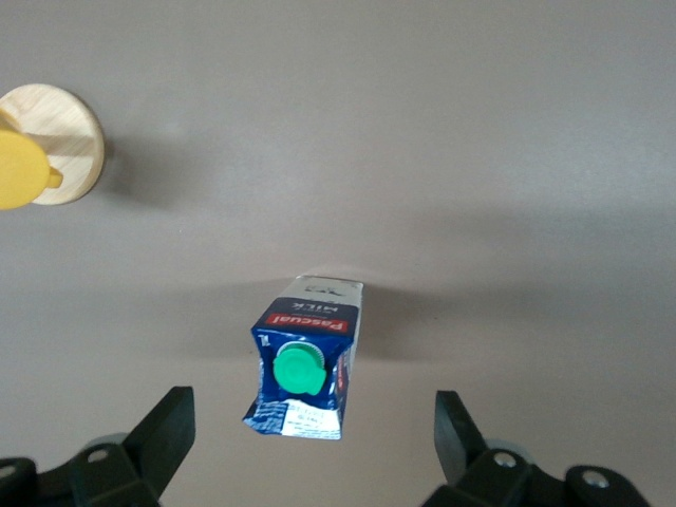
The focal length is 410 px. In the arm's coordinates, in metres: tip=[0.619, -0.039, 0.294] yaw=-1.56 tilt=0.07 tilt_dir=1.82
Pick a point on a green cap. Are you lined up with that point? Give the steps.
Green cap: at (304, 359)
Going straight down, the gripper lands at: (339, 326)
Offset right in the picture ≈ -0.020 m
Offset up in the picture ≈ -0.015 m
Picture right, in the arm's axes = (cos(yaw), sin(yaw)) = (cos(-1.56), sin(-1.56)) = (0.011, -1.000)
Picture up, in the arm's axes = (-sin(yaw), cos(yaw)) = (1.000, 0.011)
Move = offset right × picture right + offset up × picture up = -0.020 × (0.011, -1.000) + (-0.015) × (1.000, 0.011) = (-0.015, 0.020) m
Goal = tip + move = (0.619, -0.039) + (-0.015, 0.020) = (0.604, -0.019) m
Length of the move = √((-0.015)² + 0.020²) = 0.025 m
Lined up (within 0.02 m)? 0.025 ≥ 0.02, so no
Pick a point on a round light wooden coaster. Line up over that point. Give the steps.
Round light wooden coaster: at (76, 149)
Going straight down, the gripper lands at: (339, 326)
Offset right in the picture ≈ -0.298 m
Offset up in the picture ≈ 0.156 m
Picture right, in the arm's axes = (cos(yaw), sin(yaw)) = (cos(-1.56), sin(-1.56)) = (0.011, -1.000)
Picture up, in the arm's axes = (-sin(yaw), cos(yaw)) = (1.000, 0.011)
Move = offset right × picture right + offset up × picture up = -0.298 × (0.011, -1.000) + 0.156 × (1.000, 0.011) = (0.153, 0.300) m
Goal = tip + move = (0.619, -0.039) + (0.153, 0.300) = (0.772, 0.261) m
Length of the move = √(0.153² + 0.300²) = 0.337 m
Lined up before moving (within 0.02 m)? 0.337 ≥ 0.02, so no
